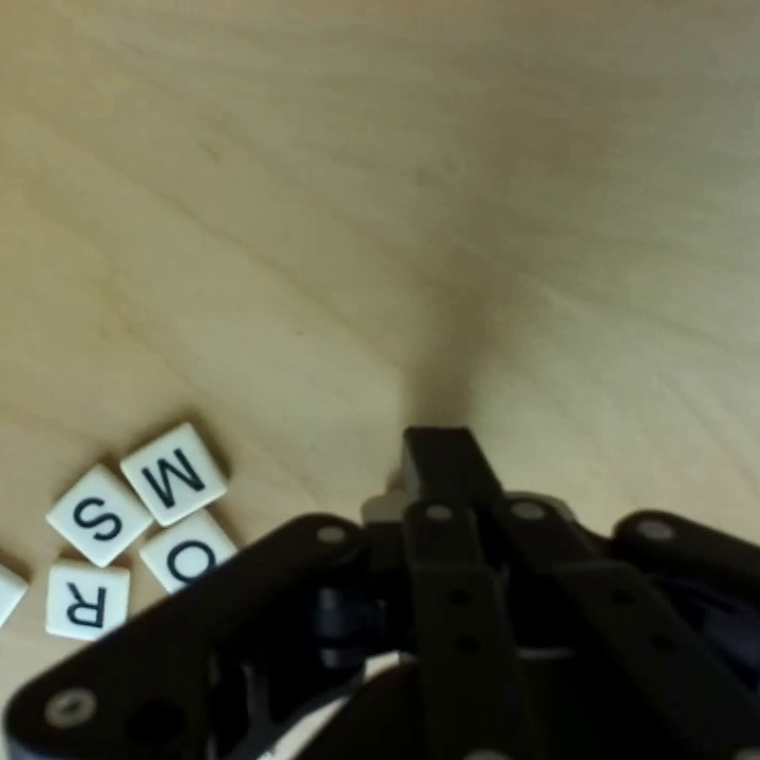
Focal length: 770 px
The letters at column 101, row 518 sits 17.5 cm from the camera.
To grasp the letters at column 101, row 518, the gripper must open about 1.9 cm.
